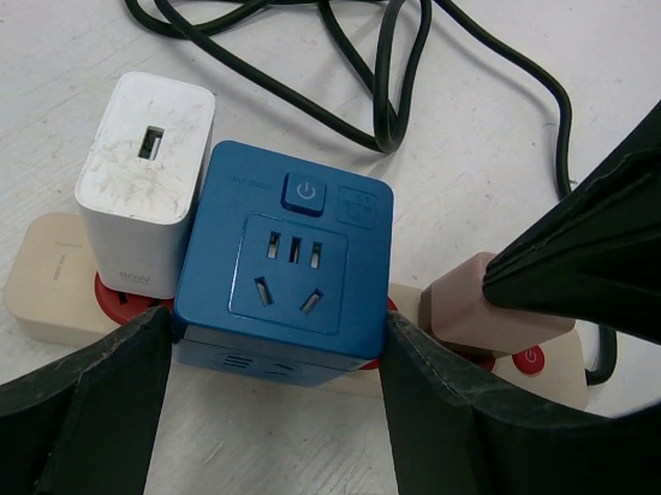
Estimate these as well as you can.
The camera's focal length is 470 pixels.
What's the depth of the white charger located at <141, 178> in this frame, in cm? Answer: roughly 13.4cm
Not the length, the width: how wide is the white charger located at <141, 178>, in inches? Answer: roughly 1.3in
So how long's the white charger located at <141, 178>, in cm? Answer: roughly 7.3cm
